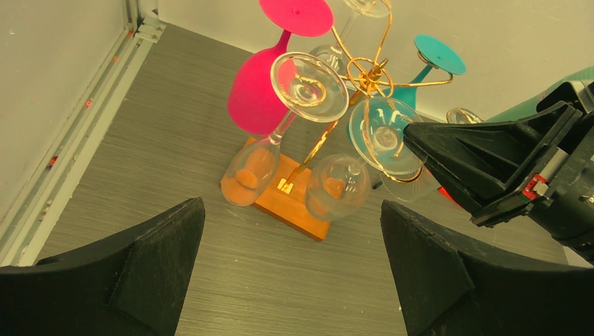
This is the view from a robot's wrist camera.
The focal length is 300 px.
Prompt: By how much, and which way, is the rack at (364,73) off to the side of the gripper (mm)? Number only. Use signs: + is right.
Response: 75

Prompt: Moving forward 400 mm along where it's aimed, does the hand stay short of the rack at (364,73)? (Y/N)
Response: N

